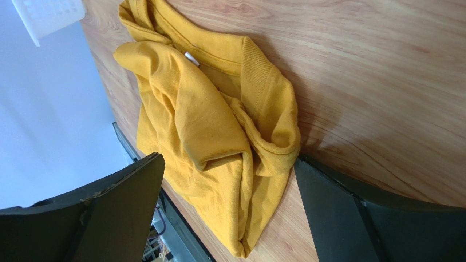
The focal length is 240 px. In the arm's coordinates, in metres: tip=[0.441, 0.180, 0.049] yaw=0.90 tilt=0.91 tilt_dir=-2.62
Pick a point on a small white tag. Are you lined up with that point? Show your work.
Small white tag: at (188, 55)
Where the gripper would land if it went straight down: (229, 157)
Error right in the image ~ -0.081 m
Error up in the image ~ 0.042 m
Image right, in the arm's axes = (cos(yaw), sin(yaw)) = (cos(0.90), sin(0.90)) = (0.622, 0.783)
Image up, in the arm's axes = (-sin(yaw), cos(yaw)) = (-0.783, 0.622)
Move = error right * image right + error up * image up = -0.081 * (0.622, 0.783) + 0.042 * (-0.783, 0.622) = (-0.083, -0.037) m
Goal = tip + move = (0.441, 0.180) + (-0.083, -0.037) = (0.358, 0.143) m
Length of the move = sqrt((-0.083)**2 + (-0.037)**2) = 0.091 m
Lined up (within 0.02 m)? 0.091 >= 0.02, so no
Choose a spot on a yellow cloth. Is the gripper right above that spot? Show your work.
Yellow cloth: at (219, 115)
Where the gripper would land if it went straight down: (229, 157)
Error right in the image ~ -0.020 m
Error up in the image ~ 0.019 m
Image right, in the arm's axes = (cos(yaw), sin(yaw)) = (cos(0.90), sin(0.90)) = (0.622, 0.783)
Image up, in the arm's axes = (-sin(yaw), cos(yaw)) = (-0.783, 0.622)
Move = error right * image right + error up * image up = -0.020 * (0.622, 0.783) + 0.019 * (-0.783, 0.622) = (-0.027, -0.004) m
Goal = tip + move = (0.441, 0.180) + (-0.027, -0.004) = (0.414, 0.176) m
Length of the move = sqrt((-0.027)**2 + (-0.004)**2) = 0.027 m
Lined up (within 0.02 m)? 0.027 >= 0.02, so no
